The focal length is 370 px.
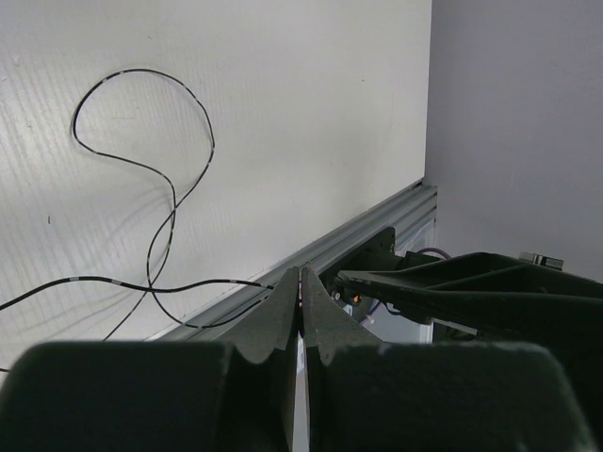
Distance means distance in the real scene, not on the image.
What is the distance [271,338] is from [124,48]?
0.831ft

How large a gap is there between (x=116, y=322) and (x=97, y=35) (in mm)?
202

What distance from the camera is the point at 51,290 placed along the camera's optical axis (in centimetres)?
24.2

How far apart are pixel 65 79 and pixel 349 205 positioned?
0.364m

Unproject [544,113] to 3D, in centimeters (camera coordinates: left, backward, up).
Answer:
(-39.7, -60.2, 19.5)

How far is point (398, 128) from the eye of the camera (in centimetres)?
58.9

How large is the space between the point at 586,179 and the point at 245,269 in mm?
577

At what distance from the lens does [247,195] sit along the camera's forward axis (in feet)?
1.187

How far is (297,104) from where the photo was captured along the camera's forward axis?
0.394 metres

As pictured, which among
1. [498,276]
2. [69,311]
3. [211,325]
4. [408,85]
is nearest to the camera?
[498,276]

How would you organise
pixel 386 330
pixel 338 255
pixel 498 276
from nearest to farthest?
pixel 498 276, pixel 338 255, pixel 386 330

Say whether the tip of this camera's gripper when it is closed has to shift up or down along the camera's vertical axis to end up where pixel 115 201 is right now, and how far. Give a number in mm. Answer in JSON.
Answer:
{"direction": "up", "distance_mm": 39}

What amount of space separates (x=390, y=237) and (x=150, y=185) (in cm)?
42.6

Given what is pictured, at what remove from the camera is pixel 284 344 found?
0.242ft

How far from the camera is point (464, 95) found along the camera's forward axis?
669 mm

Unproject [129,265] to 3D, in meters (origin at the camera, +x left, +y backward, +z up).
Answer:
(0.133, -0.281, -0.025)

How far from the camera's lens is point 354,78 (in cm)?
46.9

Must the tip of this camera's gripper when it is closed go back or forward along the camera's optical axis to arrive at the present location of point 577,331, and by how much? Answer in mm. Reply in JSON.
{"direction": "back", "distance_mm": 24}

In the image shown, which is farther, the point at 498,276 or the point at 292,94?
the point at 292,94

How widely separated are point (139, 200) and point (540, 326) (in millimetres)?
261

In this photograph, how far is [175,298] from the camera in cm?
32.1

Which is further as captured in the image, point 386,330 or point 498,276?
point 386,330

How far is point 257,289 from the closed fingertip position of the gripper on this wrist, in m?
0.261

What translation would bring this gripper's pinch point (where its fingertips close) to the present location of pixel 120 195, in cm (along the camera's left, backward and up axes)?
(13.0, -11.5, 4.3)

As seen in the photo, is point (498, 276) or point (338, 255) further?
point (338, 255)

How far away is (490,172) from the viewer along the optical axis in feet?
2.252

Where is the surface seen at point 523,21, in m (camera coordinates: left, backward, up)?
(-0.349, -0.580, 0.334)
